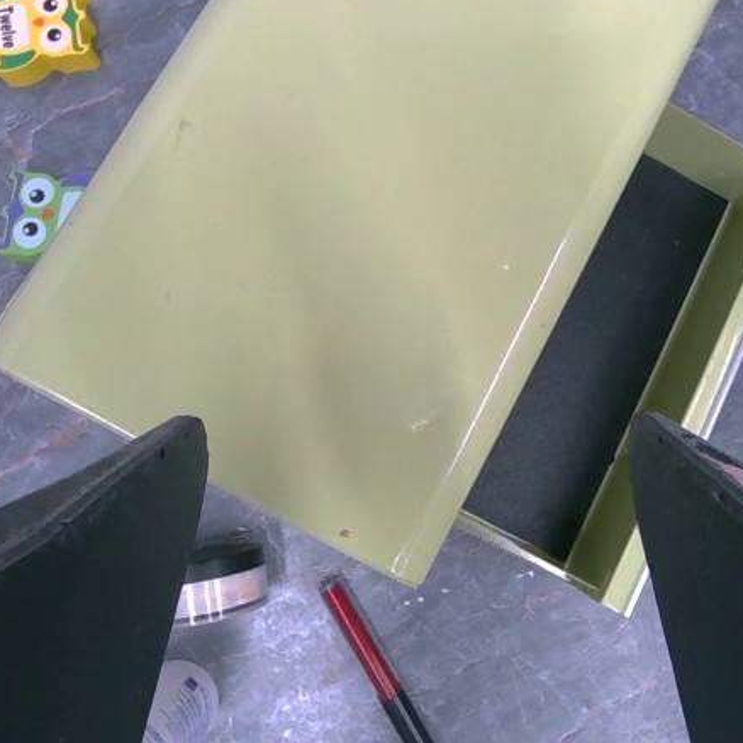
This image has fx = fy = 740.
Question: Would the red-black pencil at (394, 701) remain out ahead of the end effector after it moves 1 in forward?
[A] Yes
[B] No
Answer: [B]

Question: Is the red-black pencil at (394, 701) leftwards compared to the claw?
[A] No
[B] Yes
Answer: [B]

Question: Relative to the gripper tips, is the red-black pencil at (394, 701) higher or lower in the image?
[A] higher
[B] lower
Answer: [B]

